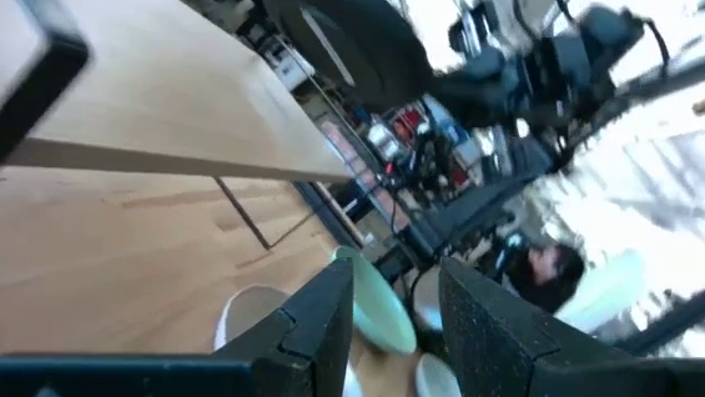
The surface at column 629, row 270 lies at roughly 3.94 metres from the camera.
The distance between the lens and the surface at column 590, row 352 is 0.06 metres.
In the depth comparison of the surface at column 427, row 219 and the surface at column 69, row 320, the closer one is the surface at column 69, row 320.
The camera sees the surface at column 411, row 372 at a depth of 0.62 metres.
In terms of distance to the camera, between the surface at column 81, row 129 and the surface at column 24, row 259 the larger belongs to the surface at column 24, row 259.
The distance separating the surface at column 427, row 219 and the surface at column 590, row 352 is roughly 0.70 metres.
